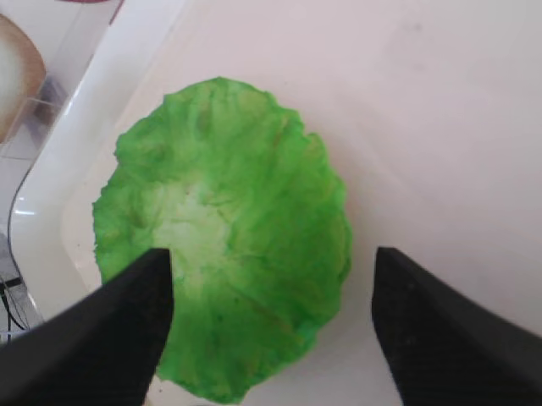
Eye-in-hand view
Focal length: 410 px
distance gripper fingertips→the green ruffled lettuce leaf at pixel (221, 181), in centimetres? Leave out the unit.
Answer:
5.2
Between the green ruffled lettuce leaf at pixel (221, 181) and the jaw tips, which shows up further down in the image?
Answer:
the jaw tips
